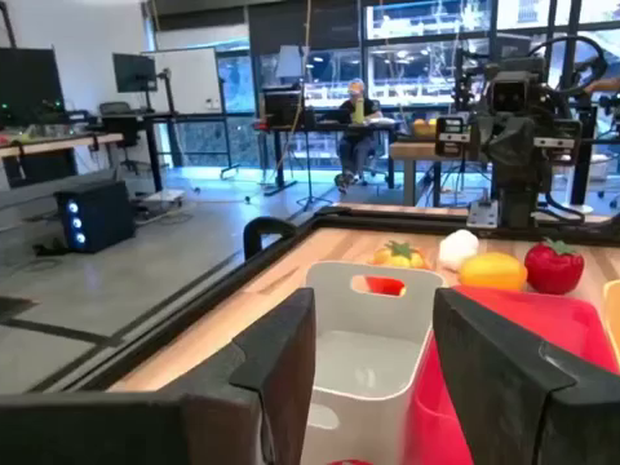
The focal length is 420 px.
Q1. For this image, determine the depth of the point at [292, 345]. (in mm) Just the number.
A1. 77

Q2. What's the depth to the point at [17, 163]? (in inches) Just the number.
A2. 120.5

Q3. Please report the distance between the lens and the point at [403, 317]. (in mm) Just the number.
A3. 415

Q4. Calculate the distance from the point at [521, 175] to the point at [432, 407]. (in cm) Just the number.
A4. 46.3

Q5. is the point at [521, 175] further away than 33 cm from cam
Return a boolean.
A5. True

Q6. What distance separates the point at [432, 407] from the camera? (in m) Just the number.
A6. 0.313

